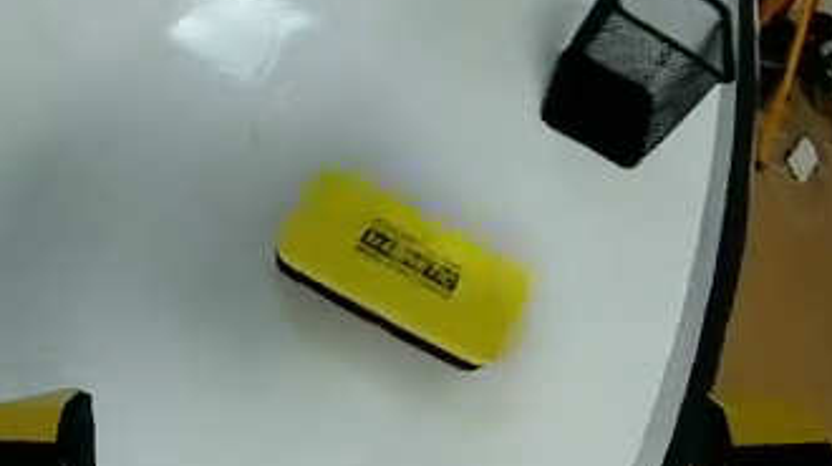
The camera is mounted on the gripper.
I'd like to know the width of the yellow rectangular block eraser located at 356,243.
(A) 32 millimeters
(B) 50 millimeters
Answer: (B) 50 millimeters
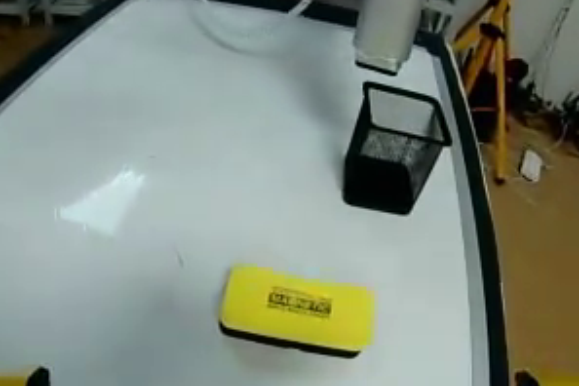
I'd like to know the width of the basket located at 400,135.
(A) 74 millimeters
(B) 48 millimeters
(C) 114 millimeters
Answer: (A) 74 millimeters
